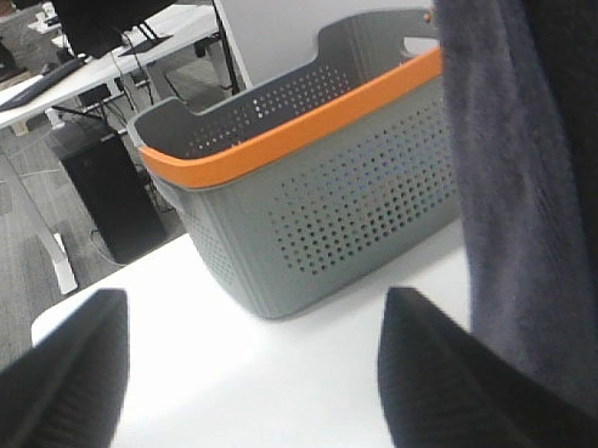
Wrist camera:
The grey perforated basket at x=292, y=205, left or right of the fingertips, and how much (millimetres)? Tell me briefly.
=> Probably 40 mm to the right.
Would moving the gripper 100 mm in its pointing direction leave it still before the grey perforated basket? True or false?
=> true
